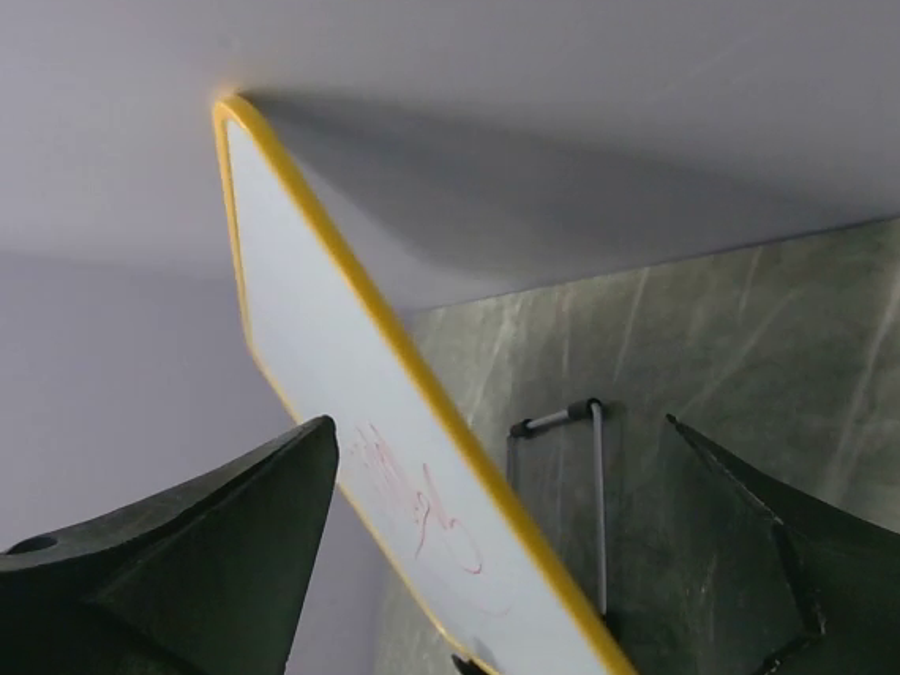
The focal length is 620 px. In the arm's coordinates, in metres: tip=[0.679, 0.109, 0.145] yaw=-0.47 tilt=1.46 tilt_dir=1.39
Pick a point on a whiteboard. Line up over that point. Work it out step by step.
Whiteboard: pixel (419, 438)
Spot straight below the gripper: (870, 470)
Offset right in the picture ≈ -0.067 m
Offset up in the picture ≈ 0.012 m
Picture right, in the arm's axes = (cos(yaw), sin(yaw)) = (cos(-0.47), sin(-0.47)) = (0.892, -0.453)
Picture up, in the arm's axes = (-sin(yaw), cos(yaw)) = (0.453, 0.892)
Move = offset right * picture right + offset up * picture up = -0.067 * (0.892, -0.453) + 0.012 * (0.453, 0.892) = (-0.054, 0.041) m
Goal = tip + move = (0.679, 0.109) + (-0.054, 0.041) = (0.625, 0.150) m
Length of the move = sqrt((-0.054)^2 + 0.041^2) = 0.068 m
Lined up before the move (within 0.02 m)? 0.068 >= 0.02, so no
